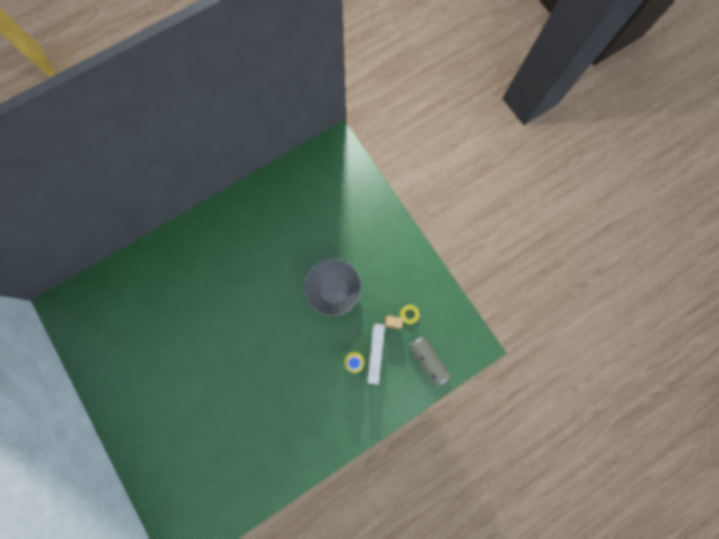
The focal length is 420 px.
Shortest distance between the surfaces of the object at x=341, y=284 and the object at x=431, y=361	19 cm
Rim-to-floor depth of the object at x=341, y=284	7 cm
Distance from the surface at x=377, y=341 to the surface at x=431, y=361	17 cm
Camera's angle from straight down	11°
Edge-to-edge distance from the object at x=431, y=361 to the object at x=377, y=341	8 cm
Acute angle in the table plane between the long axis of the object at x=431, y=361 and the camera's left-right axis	57°
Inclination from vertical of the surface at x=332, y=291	90°
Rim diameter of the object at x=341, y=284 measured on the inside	16 cm
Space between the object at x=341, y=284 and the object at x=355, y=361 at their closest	11 cm
